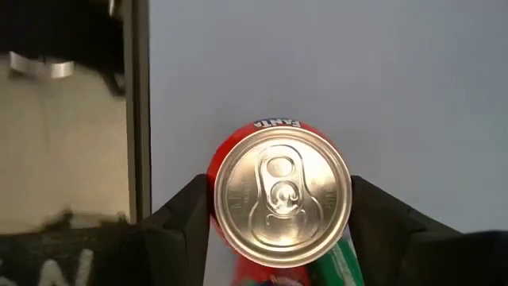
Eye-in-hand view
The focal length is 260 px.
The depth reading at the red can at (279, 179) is 9 cm.
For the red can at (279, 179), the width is 5 cm.
